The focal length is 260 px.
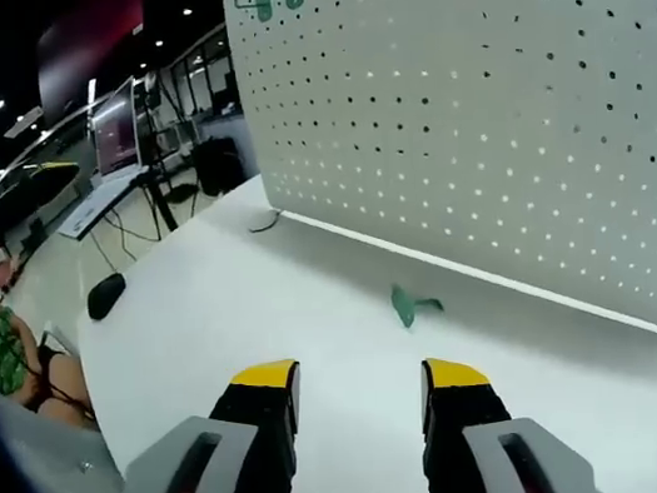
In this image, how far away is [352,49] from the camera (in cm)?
19.2

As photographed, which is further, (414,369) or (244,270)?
(244,270)

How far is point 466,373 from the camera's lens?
0.269 ft

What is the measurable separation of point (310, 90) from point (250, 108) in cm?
12.0

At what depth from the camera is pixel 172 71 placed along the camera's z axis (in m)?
4.194

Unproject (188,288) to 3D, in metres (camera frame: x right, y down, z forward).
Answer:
(-0.197, 0.059, 0.331)

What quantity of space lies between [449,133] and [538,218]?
0.110m

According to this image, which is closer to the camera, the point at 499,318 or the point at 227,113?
the point at 499,318

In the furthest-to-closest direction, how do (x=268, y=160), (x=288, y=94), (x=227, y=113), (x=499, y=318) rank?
1. (x=227, y=113)
2. (x=268, y=160)
3. (x=288, y=94)
4. (x=499, y=318)

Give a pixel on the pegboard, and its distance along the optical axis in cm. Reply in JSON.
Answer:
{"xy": [519, 118], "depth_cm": 14.2}

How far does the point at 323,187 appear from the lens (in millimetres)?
330

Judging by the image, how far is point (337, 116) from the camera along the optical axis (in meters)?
0.252

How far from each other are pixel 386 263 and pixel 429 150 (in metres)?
0.140

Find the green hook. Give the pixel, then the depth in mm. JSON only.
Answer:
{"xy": [412, 303], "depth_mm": 224}

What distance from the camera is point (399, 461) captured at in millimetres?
138

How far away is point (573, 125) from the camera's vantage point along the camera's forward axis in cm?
11.3

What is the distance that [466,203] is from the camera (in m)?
0.219

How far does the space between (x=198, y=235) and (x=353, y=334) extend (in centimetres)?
34.4

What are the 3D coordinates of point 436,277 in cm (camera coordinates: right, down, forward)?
(11.6, 3.4, 26.8)
